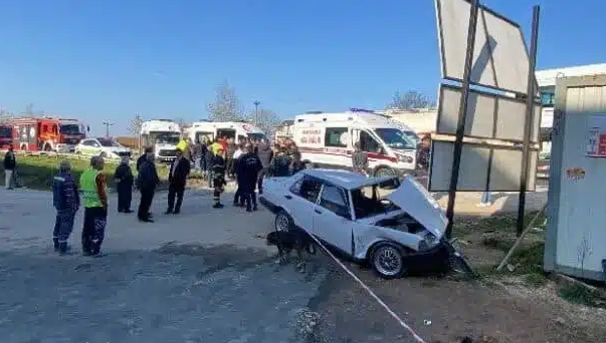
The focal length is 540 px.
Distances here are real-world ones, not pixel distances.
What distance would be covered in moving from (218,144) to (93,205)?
992 centimetres

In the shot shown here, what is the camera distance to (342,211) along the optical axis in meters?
8.43

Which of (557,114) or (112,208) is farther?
(112,208)

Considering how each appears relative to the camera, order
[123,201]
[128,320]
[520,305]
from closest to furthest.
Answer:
[128,320] < [520,305] < [123,201]

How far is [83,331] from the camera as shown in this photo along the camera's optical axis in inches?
205

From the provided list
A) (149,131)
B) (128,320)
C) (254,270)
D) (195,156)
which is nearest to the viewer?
(128,320)

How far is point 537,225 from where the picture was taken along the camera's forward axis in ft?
38.2

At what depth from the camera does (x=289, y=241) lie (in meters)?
8.55

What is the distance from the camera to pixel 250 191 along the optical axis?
13.9 meters

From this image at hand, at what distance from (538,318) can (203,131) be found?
70.7ft

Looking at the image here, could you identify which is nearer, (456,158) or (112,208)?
(456,158)

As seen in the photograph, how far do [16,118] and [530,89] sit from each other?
4375cm

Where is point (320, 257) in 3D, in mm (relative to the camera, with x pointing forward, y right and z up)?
(8862, 275, -1402)

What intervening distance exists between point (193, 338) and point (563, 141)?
5.66 m

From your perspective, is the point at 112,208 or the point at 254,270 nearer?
the point at 254,270

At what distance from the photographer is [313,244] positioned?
29.0ft

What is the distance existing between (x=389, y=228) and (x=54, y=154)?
98.4 ft

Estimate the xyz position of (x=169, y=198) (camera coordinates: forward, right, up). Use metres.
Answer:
(13.32, -3.31, -0.66)

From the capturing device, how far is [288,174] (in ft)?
48.7

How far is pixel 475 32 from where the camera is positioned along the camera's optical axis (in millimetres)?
9045

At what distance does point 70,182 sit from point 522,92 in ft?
27.0

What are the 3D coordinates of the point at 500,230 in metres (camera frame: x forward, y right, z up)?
(11.66, 4.18, -1.25)

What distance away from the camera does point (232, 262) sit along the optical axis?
843cm
